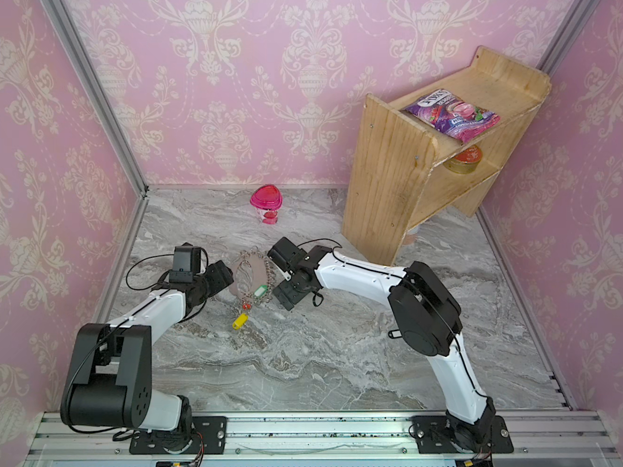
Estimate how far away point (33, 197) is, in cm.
76.2
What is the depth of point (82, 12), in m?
0.843
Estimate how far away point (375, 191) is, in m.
0.859
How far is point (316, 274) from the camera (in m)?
0.690
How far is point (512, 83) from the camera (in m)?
0.854
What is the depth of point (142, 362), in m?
0.458
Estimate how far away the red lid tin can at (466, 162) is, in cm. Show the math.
Opposite edges: (449, 171), (482, 153)
True size ~ 10.1 cm
Apparent size = sqrt((482 - 449)**2 + (171 - 153)**2) = 38 px
Focal length ~ 350 px
Depth = focal length * true size / apparent size = 350 * 10.1 / 38 = 93.0 cm
